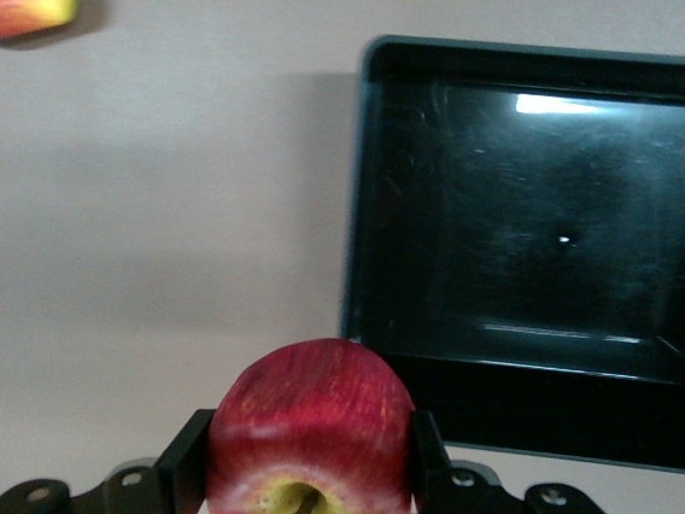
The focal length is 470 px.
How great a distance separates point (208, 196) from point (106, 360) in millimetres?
192

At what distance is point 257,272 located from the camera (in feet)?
1.278

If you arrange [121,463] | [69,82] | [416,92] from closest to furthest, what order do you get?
[416,92] < [69,82] < [121,463]

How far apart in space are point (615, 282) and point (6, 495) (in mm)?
389

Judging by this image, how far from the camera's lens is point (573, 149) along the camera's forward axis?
33.6 centimetres

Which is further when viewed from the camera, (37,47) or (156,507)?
(37,47)

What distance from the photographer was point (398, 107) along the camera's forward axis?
1.116ft

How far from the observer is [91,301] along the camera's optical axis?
413 millimetres

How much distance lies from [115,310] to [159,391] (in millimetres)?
87

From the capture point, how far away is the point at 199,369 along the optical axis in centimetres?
42.3

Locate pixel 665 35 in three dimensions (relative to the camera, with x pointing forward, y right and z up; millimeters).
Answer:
(312, 214, 147)

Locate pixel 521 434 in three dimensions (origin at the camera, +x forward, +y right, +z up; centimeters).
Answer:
(31.7, 12.3, -12.2)

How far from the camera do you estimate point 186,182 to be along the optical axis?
0.373 m

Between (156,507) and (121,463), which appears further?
(121,463)

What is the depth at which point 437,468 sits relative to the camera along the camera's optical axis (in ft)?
0.391

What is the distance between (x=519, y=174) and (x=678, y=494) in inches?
13.07

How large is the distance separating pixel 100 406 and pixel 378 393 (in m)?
0.405

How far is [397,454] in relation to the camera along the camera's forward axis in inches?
5.07

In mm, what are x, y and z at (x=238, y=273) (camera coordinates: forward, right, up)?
(392, -87, -14)

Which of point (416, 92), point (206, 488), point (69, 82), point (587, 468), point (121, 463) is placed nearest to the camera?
point (206, 488)

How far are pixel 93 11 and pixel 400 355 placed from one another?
1.162 feet

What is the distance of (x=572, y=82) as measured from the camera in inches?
11.83

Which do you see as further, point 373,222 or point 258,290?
point 258,290
